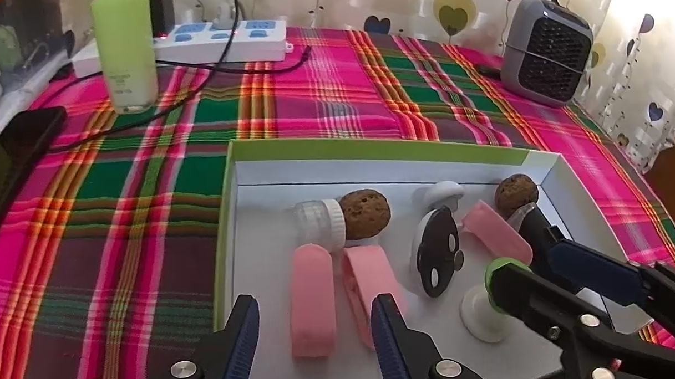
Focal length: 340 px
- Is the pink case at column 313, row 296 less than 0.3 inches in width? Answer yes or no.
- No.
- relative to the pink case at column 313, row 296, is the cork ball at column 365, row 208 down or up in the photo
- Up.
